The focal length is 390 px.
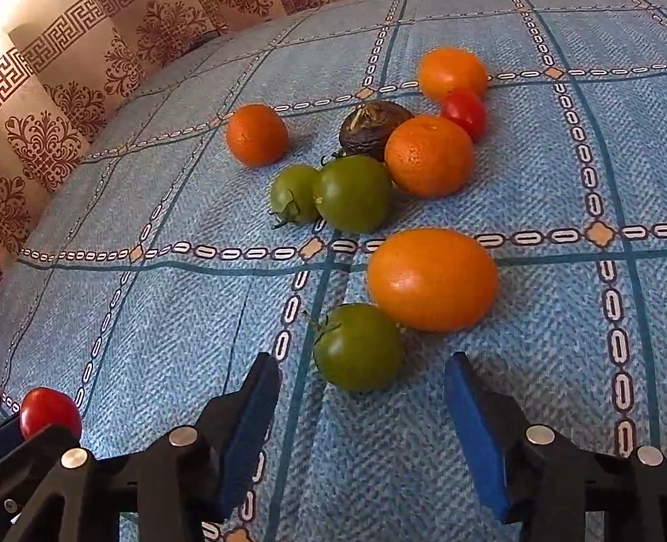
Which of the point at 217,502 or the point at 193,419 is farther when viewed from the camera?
the point at 193,419

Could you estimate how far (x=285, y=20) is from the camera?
0.437m

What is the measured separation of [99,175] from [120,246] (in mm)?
140

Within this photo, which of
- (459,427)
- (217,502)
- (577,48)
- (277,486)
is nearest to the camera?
(217,502)

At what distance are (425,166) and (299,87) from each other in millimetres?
173

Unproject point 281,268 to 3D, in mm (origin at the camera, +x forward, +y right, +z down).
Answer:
(179, -24, -1)

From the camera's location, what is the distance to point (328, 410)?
0.434 ft

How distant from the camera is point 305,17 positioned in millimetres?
408

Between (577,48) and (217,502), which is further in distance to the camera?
(577,48)

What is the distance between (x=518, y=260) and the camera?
5.42 inches

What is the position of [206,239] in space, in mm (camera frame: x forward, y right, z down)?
(206, -71, -17)

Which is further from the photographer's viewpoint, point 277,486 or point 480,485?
point 277,486

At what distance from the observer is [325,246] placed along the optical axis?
0.173 metres

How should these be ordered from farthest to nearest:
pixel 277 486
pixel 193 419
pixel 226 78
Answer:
pixel 226 78 → pixel 193 419 → pixel 277 486

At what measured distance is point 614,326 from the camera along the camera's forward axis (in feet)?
0.354

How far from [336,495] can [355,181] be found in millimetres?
119

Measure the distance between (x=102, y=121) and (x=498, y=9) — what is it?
55.3 cm

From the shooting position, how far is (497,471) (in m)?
0.069

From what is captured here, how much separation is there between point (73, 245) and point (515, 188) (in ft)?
1.048

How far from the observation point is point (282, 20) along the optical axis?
442mm

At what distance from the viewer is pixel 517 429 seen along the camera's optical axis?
78mm

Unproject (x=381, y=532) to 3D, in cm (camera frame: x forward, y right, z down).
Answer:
(10.2, 1.4, 8.3)

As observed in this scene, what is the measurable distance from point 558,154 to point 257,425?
17.1 centimetres
